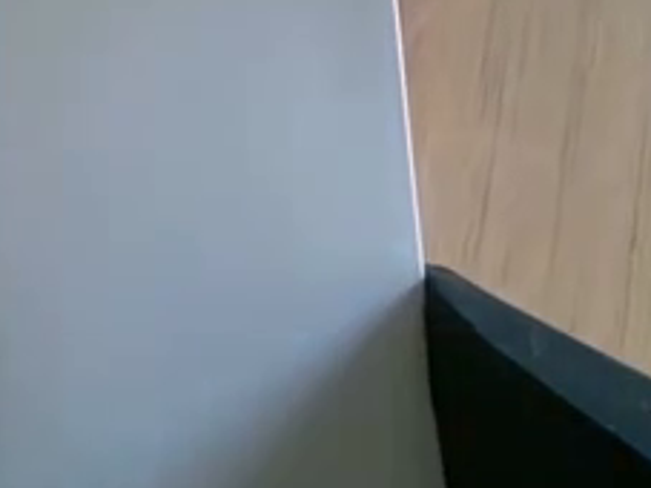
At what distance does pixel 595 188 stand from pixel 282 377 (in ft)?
0.29

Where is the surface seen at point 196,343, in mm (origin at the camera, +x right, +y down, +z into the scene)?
(-14, 11, 102)

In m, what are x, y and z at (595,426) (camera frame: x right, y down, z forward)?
(0.019, 0.013, 0.077)

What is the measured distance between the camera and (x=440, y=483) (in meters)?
0.10

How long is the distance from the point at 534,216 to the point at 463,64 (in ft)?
0.10

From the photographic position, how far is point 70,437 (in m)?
0.10

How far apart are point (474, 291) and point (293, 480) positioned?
0.090 feet

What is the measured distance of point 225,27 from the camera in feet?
0.38

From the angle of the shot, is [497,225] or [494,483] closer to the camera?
[494,483]

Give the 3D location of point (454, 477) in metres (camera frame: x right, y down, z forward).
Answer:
(0.012, 0.022, 0.097)

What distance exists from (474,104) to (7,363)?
0.10 m

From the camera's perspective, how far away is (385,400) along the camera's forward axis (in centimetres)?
10.5

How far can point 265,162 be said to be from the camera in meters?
0.11

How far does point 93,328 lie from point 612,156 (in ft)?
0.35

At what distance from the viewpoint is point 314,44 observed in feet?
0.39

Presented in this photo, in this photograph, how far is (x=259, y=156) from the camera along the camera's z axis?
0.367 ft

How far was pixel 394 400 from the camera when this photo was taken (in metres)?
0.10

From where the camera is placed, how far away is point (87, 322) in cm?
10.0

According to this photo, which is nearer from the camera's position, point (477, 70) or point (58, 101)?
point (58, 101)

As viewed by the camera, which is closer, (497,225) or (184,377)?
(184,377)
